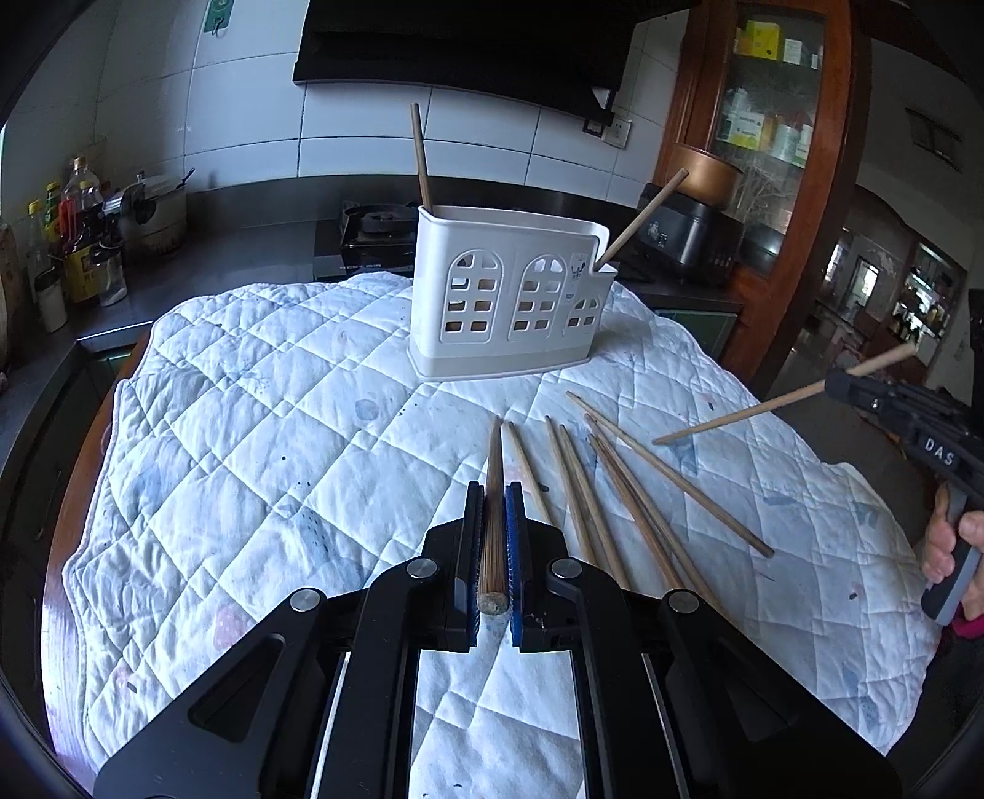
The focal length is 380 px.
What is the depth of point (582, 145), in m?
0.995
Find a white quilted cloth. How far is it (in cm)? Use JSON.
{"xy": [281, 450], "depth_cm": 23.9}
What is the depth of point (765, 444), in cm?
34.9
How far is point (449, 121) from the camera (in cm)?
81.9
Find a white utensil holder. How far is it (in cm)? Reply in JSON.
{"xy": [507, 289], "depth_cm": 30.3}
